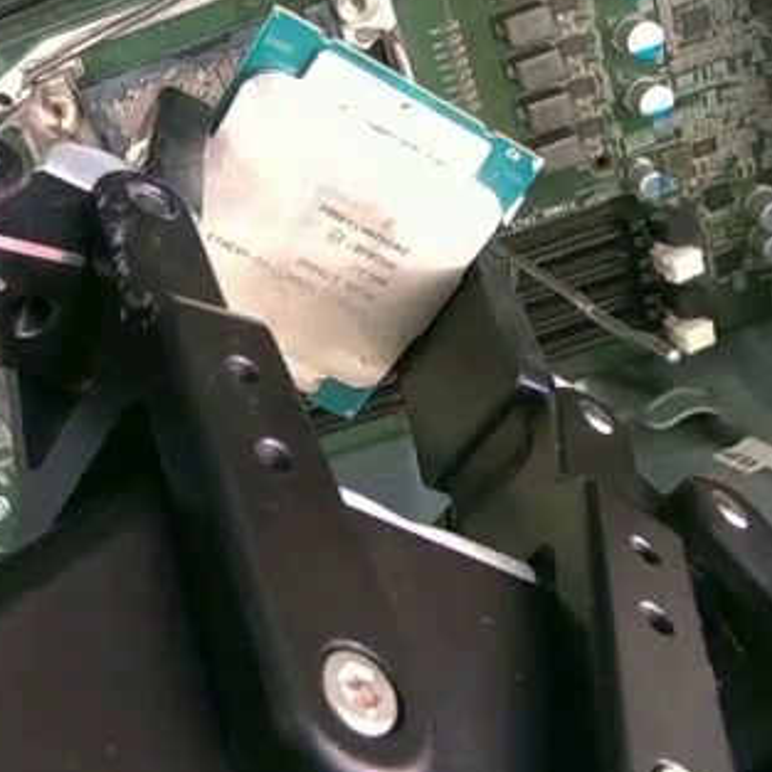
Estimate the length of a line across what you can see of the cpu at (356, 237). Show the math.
Real size ≈ 4.3 cm
Edge pixels: (206, 150), (451, 293)
Size in the image = √((451 − 206)² + (293 − 150)²) = 284 px
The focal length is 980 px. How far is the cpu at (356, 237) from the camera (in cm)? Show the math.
Distance = focal length × real size / size in the image = 980 × 4.3 / 284 = 14.8 cm
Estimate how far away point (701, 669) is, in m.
0.084
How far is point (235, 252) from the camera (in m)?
0.145
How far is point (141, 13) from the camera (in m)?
0.208
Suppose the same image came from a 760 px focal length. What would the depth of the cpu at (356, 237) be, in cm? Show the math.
Distance = focal length × real size / size in the image = 760 × 4.3 / 284 = 11.5 cm
